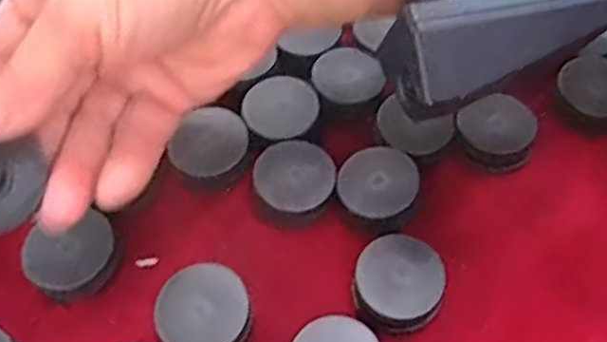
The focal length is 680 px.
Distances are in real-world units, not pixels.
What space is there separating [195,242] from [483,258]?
0.375ft

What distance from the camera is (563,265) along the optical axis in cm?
26.9

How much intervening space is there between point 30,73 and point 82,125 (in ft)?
0.104

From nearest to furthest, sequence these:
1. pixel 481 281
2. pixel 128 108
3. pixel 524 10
pixel 524 10 → pixel 128 108 → pixel 481 281

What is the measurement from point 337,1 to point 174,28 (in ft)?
0.179

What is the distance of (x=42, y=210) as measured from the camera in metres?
0.223

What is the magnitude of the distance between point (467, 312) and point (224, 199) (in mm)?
107

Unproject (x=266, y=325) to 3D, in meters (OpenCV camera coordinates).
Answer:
(-0.013, 0.056, 0.257)

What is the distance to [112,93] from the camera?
241 millimetres

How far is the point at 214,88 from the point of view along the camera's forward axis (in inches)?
9.53

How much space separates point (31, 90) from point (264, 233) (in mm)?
107

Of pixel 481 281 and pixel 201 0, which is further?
pixel 481 281

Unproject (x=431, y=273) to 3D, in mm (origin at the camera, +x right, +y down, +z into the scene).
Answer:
(47, 37, 250)

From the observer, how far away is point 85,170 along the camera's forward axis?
0.762 ft

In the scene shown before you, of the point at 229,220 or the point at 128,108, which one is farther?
the point at 229,220

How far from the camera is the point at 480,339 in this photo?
0.828ft

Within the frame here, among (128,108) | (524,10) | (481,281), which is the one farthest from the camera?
(481,281)

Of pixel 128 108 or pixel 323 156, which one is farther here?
pixel 323 156

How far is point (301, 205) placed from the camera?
0.878 feet

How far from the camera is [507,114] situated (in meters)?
0.283

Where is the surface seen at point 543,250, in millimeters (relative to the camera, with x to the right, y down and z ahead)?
(97, 32, 272)

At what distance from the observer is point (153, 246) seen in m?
0.277
